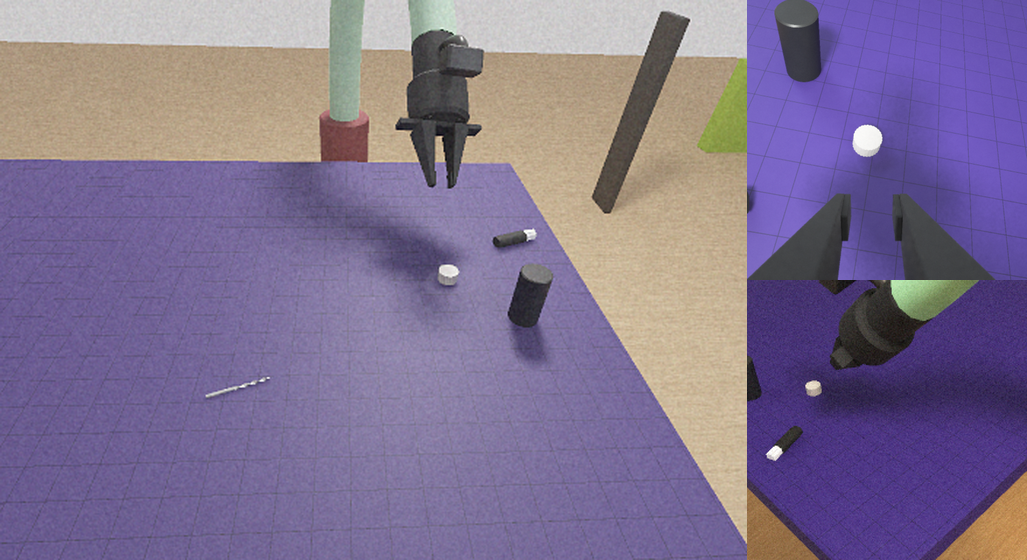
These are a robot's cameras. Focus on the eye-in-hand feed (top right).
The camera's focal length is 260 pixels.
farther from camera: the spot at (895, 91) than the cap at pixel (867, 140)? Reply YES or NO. YES
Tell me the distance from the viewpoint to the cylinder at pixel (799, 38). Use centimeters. 18.7
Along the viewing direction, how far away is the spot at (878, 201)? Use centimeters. 19.0
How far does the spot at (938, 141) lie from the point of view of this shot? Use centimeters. 22.4
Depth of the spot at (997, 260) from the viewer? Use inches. 7.3
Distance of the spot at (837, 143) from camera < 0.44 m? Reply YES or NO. YES
